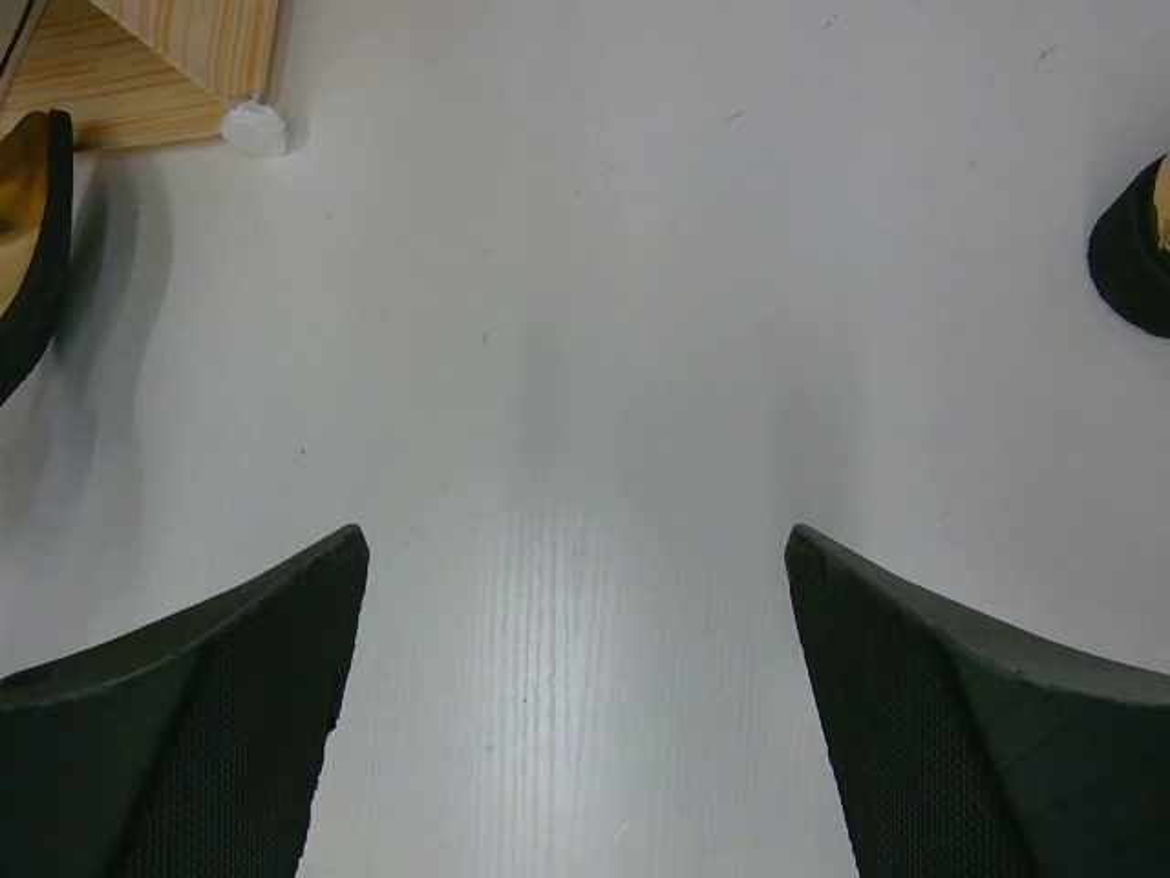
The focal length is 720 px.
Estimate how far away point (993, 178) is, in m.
0.31
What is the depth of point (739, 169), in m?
0.34
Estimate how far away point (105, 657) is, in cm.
8.3
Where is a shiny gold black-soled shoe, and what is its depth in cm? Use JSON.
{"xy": [39, 147], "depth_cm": 40.3}
